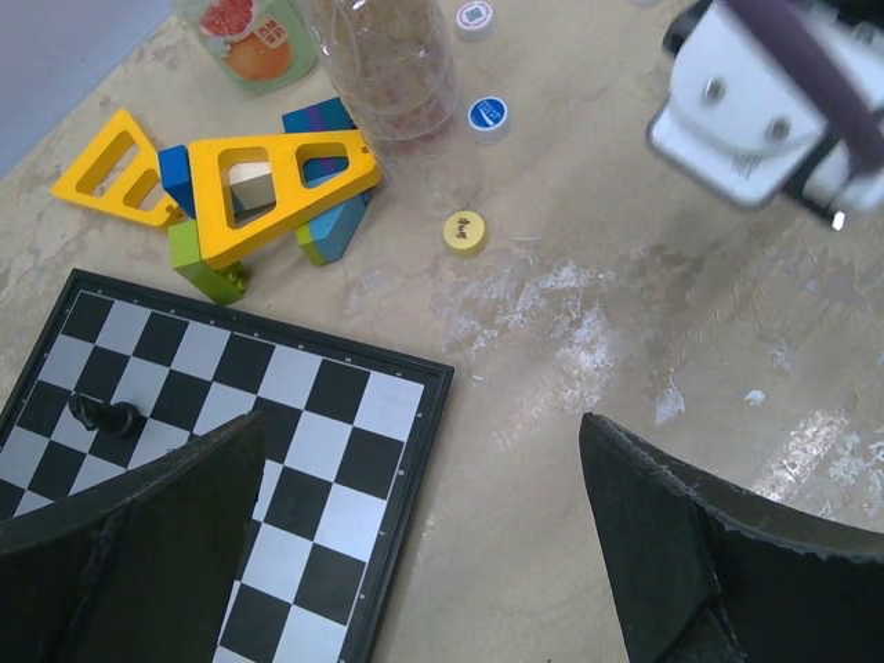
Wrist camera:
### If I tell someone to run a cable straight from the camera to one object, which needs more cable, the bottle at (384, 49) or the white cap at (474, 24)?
The white cap

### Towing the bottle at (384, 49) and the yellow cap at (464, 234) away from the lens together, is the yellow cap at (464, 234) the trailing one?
No

